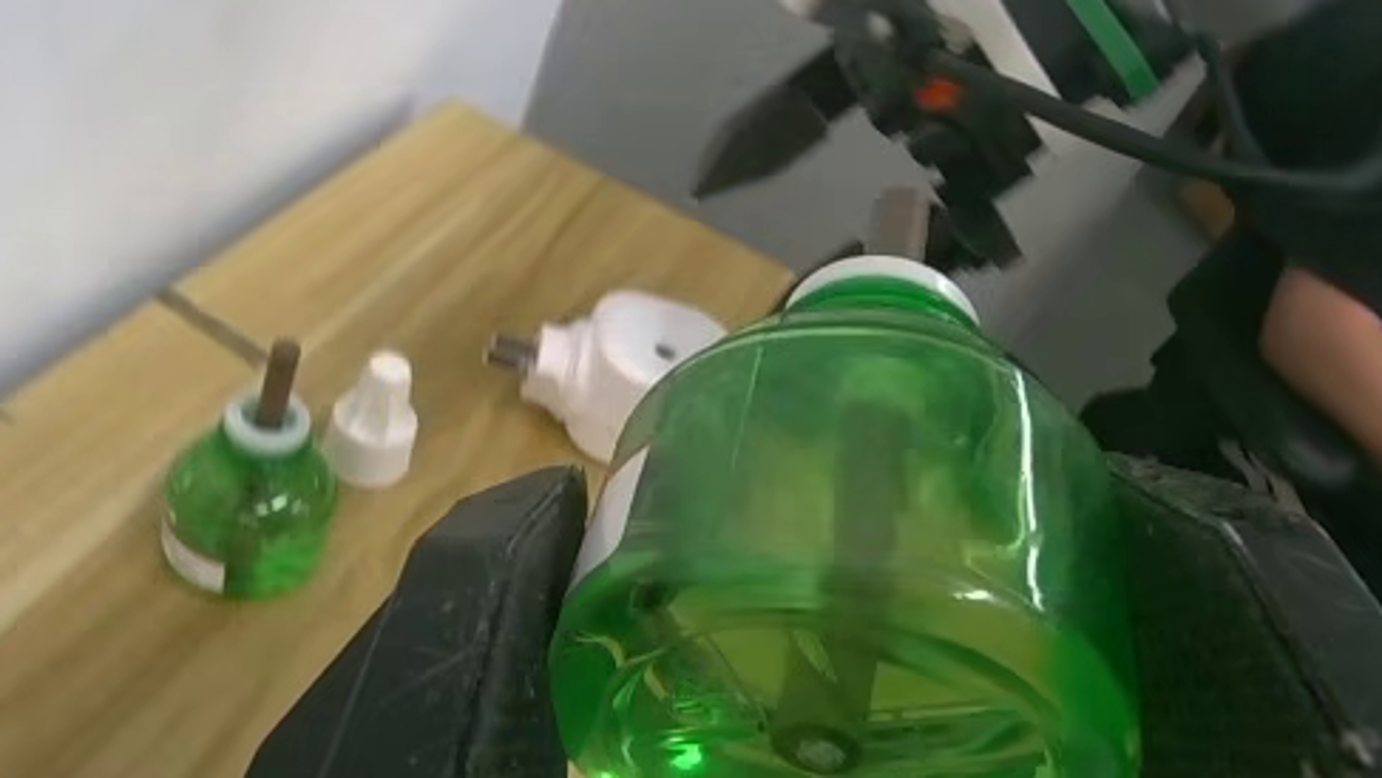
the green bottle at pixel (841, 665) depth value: 8 cm
